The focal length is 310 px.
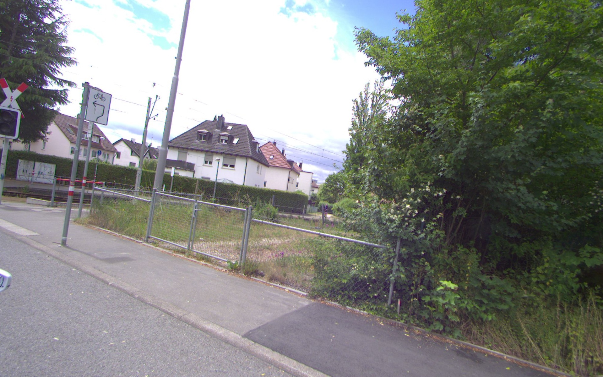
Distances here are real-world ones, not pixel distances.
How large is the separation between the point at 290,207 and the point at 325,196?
36629 millimetres

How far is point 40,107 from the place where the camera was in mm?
20917

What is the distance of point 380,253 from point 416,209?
3.02 ft

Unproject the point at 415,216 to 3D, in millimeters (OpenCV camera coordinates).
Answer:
(1531, 259, 4223)

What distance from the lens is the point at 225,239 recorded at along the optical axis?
29.4 ft

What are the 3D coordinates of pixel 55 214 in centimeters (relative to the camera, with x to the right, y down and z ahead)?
(-818, 54, 1023)

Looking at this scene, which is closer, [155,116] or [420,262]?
[420,262]

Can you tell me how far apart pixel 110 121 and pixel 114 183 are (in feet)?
70.0

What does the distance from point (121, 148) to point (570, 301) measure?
78.7 metres

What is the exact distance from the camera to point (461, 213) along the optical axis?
4.15 meters

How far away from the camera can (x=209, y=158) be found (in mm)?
40910

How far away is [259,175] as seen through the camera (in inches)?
1823

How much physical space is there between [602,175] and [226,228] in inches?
373

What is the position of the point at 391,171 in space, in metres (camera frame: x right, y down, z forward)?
(1.30, -0.36, 4.54)

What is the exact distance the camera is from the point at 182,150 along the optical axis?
1624 inches

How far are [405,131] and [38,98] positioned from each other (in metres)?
24.2

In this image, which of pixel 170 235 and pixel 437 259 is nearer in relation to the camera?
pixel 437 259

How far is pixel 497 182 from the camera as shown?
4023 millimetres

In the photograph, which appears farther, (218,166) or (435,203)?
(218,166)

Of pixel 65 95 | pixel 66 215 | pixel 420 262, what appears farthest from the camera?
pixel 65 95

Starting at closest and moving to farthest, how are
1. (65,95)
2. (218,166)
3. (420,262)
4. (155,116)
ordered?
1. (420,262)
2. (155,116)
3. (65,95)
4. (218,166)

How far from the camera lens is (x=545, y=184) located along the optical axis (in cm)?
453

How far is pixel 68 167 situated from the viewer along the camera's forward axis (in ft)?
75.0
